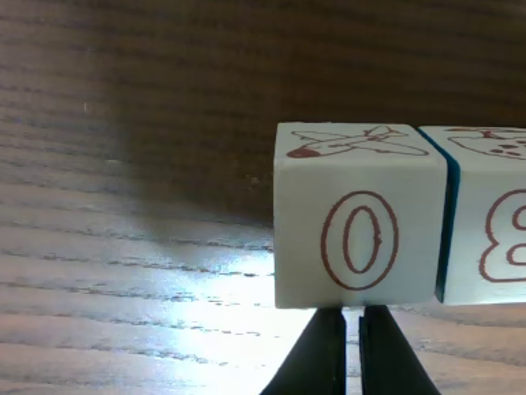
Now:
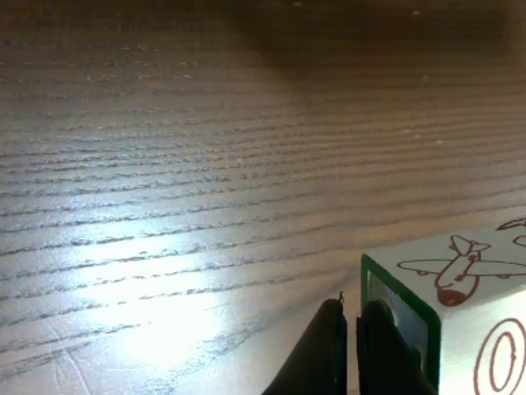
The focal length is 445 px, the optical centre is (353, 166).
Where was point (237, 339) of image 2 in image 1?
out of view
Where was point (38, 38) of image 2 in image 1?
out of view
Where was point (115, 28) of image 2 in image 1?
out of view
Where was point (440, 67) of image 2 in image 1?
out of view
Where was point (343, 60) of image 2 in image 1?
[447, 48]
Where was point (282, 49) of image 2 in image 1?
[344, 15]
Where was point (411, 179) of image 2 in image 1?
out of view
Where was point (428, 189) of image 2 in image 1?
out of view
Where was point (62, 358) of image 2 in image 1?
out of view
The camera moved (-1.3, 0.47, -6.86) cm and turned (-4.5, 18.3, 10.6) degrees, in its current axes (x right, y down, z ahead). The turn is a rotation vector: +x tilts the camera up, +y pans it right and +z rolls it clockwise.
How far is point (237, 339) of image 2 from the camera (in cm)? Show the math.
Match in image 1: out of view, so can't triangulate
Depth ≈ 18.4 cm
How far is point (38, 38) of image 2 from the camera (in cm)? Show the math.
Match in image 1: out of view, so can't triangulate
Depth ≈ 12.1 cm
